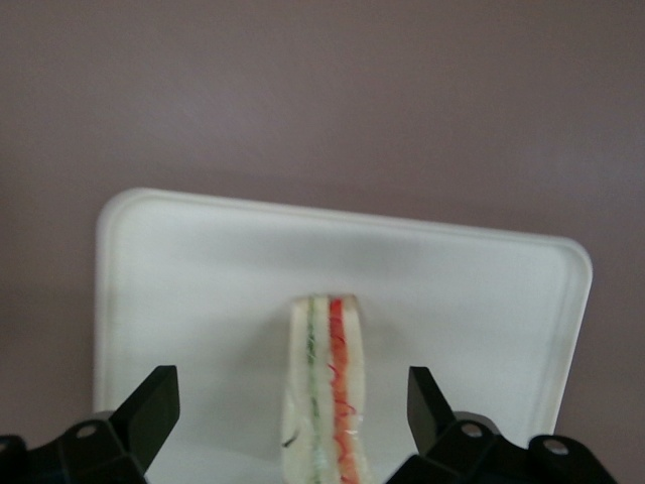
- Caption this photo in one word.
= Sandwich
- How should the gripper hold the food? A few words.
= Gently, by its sides, without squashing it
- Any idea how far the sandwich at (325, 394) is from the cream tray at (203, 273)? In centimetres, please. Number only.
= 12.9
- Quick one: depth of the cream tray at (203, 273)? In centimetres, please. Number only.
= 29.2
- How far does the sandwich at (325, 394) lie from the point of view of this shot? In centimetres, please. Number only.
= 29.3
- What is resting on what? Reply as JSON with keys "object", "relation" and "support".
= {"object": "sandwich", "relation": "on", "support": "white tray"}
